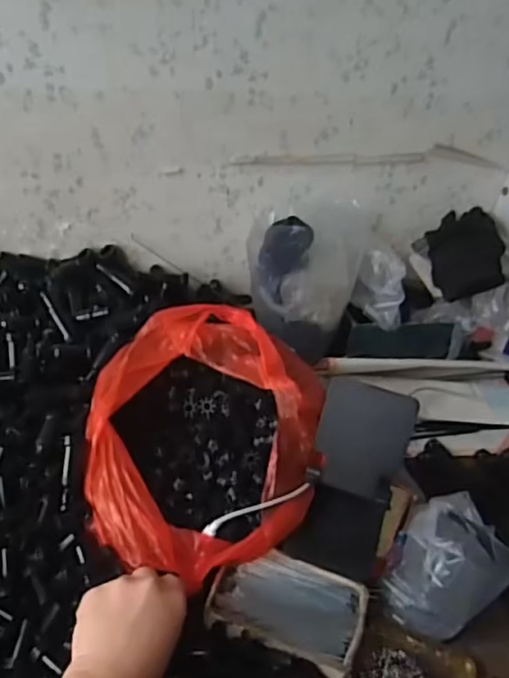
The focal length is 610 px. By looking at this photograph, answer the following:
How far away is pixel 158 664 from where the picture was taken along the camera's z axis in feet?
1.324

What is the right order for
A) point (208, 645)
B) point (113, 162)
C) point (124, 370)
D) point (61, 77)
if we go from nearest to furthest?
point (208, 645), point (124, 370), point (61, 77), point (113, 162)

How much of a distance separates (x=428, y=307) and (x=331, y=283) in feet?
0.630

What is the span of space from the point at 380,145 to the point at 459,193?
0.148 meters

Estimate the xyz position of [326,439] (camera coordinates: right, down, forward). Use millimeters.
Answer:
(66, 93, 565)

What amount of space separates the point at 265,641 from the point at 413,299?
1.770ft

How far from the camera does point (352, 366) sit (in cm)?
74.2

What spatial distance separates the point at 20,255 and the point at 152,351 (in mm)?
272

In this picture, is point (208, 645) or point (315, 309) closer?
point (208, 645)

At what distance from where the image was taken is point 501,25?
733 mm

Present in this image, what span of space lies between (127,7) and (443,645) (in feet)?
2.235

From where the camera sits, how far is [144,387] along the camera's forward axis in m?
0.616

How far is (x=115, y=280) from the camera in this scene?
756mm

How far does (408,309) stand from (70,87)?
0.525m

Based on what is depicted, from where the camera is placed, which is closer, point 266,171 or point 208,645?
point 208,645

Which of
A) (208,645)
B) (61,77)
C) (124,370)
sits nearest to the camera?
(208,645)

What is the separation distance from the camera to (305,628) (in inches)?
20.62

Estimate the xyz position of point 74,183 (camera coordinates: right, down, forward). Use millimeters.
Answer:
(-216, -185, 733)

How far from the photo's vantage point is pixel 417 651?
1.727 ft

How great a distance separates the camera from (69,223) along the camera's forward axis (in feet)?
2.489

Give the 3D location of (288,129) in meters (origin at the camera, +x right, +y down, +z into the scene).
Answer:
(0.041, -0.251, 0.755)

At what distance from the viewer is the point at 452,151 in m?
0.819
